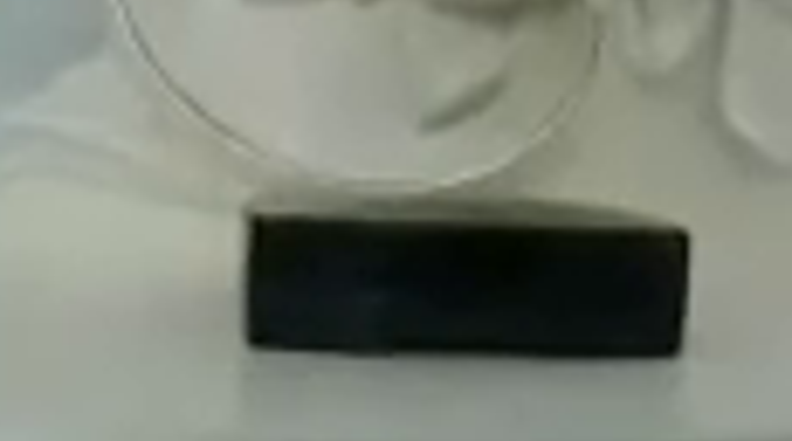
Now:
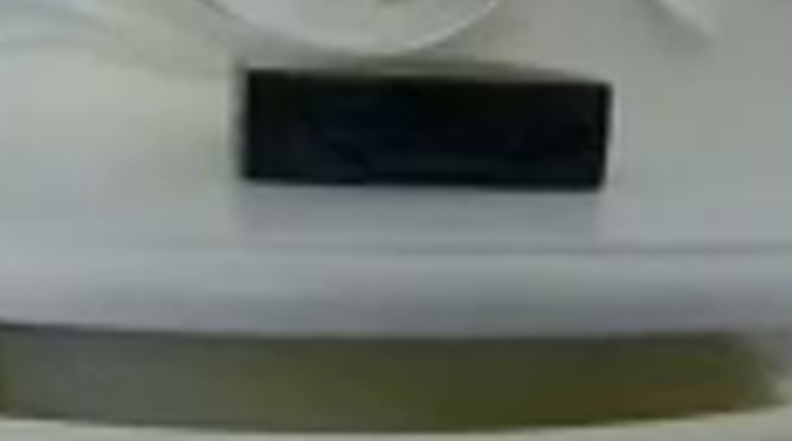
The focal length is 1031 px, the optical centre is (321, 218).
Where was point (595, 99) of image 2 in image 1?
[670, 248]
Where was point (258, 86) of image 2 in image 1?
[268, 235]
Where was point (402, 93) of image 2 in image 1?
[441, 243]
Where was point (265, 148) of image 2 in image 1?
[276, 310]
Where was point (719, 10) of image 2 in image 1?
out of view
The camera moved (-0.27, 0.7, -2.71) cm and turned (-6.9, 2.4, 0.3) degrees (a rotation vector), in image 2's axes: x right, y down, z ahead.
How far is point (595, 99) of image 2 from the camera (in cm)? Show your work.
In image 1: (670, 248)
Lens distortion: too large to triangulate
Depth by eye ≈ 17.0 cm
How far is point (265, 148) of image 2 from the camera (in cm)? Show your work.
In image 1: (276, 310)
Lens distortion: small
Corrected for the turn = (276, 310) rotated by (6.9, -2.4, -0.3) degrees = (233, 186)
Parallax in y = 186 − 148 = 38 px
Pixels from centre = 186 − 218 = -32 px
Depth = (focal length × move down − pixels from centre × move ahead) ÷ parallax = (1031 × 0.7 − (-32) × (-2.71)) ÷ 38 = (721.7 − 86.72) ÷ 38 = 634.98 ÷ 38 = 16.7 cm
